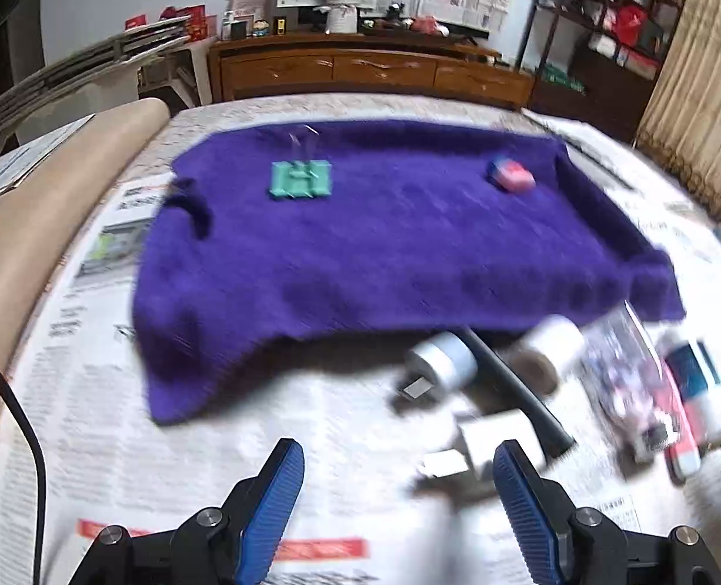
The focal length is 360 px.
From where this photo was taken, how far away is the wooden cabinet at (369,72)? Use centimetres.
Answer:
171.1
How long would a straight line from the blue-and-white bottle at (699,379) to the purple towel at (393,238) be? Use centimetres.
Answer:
20.6
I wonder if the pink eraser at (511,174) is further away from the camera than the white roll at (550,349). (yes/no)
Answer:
yes
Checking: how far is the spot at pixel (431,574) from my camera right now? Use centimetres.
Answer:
10.1
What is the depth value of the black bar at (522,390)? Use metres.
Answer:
0.139
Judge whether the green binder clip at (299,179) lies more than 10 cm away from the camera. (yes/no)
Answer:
yes
